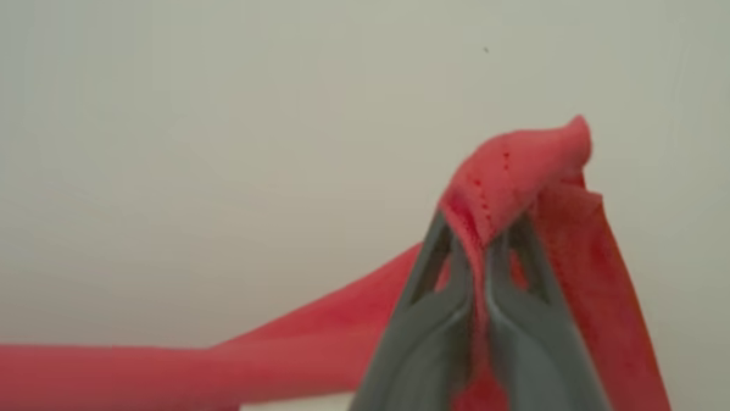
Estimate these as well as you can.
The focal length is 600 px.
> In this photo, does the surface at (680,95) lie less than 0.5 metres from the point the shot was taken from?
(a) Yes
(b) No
(a)
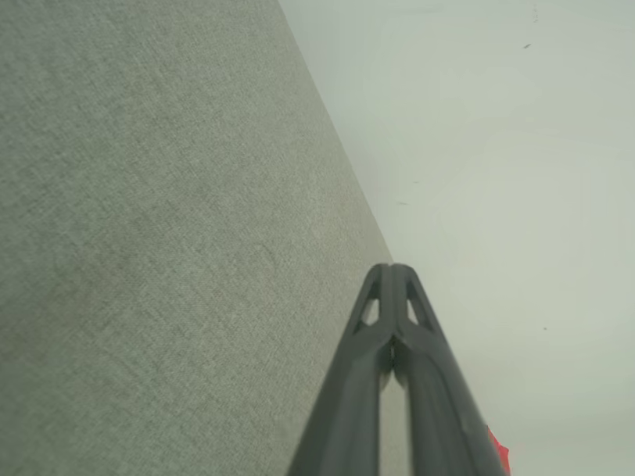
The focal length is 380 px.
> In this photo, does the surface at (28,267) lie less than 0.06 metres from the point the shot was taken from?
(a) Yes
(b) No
(b)
